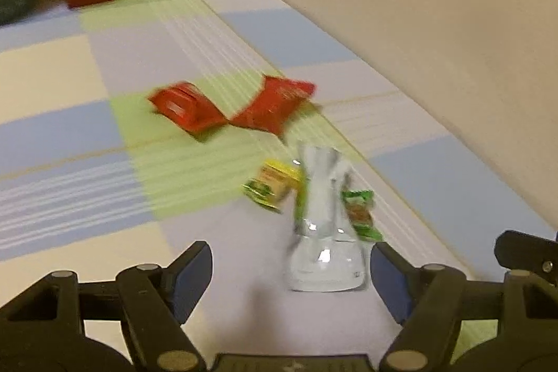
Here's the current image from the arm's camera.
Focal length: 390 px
To help a person at the camera spot the small yellow packet near 272,184, should I tell them it's right or left of the green packet near 361,213?
Answer:
left
Is it untrue that the small yellow packet near 272,184 is not right of the green packet near 361,213?
Answer:
no
